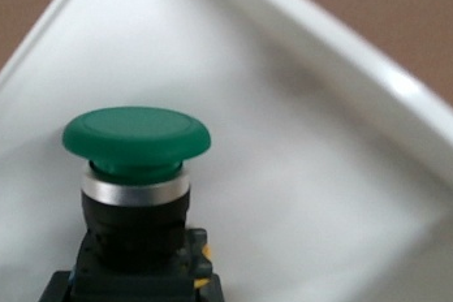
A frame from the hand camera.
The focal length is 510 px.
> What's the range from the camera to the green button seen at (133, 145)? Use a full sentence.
The distance between the lens and the green button seen at (133, 145) is 125 millimeters.
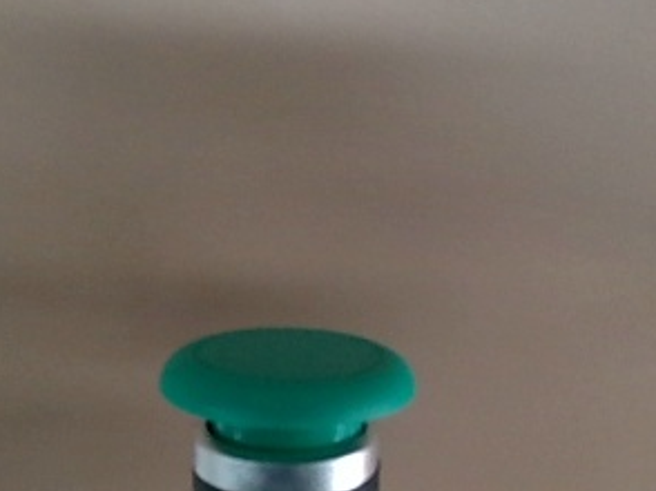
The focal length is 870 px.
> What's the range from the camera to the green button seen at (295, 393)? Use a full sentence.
The distance between the lens and the green button seen at (295, 393) is 135 millimeters.
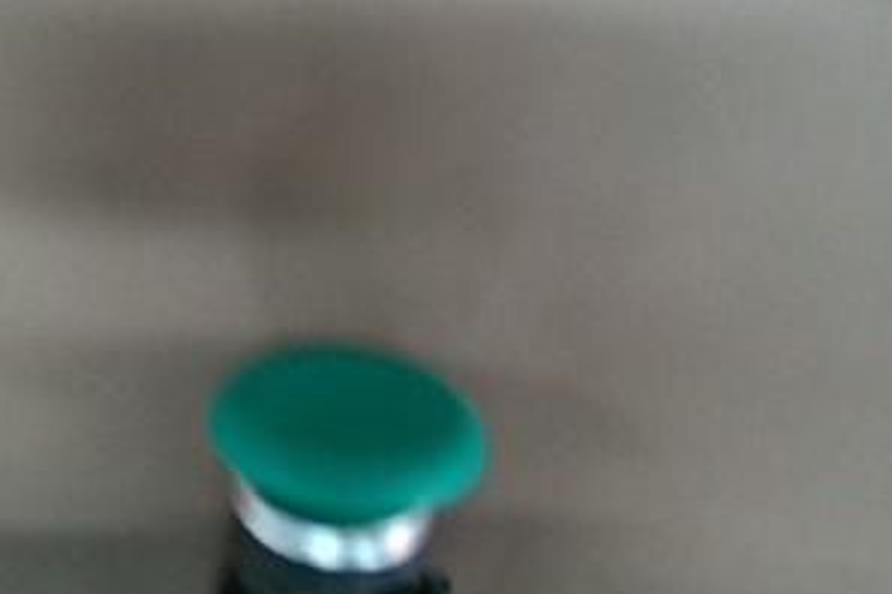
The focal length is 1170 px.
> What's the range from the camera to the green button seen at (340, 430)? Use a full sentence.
The distance between the lens and the green button seen at (340, 430) is 158 millimeters.
